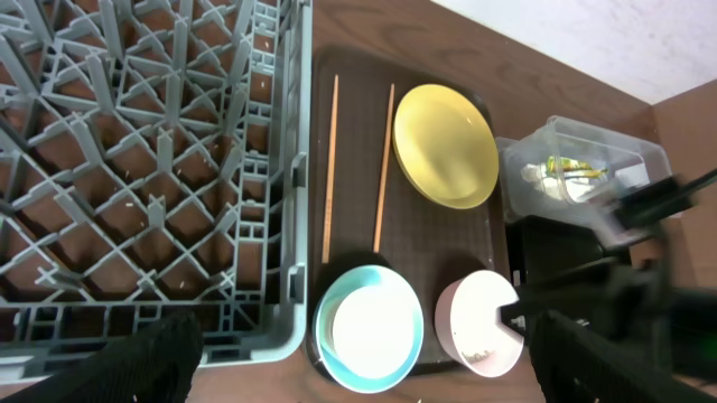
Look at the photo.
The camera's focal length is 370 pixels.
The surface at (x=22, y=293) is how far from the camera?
10.7 in.
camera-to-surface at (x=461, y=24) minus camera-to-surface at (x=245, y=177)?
10.1 in.
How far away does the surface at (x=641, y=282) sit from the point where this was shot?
9.1 in.
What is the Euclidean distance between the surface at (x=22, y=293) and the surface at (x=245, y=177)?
7.6 in.
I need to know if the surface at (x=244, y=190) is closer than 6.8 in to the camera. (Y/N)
N.
